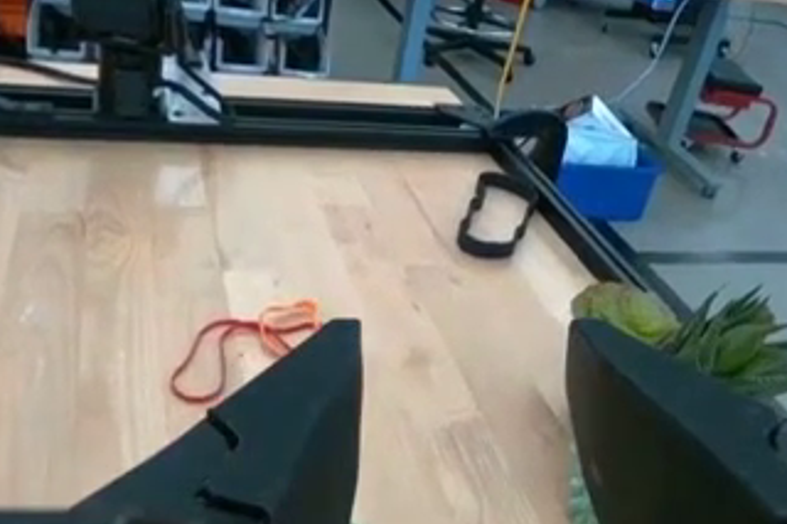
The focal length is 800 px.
The plant located at (x=729, y=340) sits 35.9 centimeters from the gripper's fingertips.
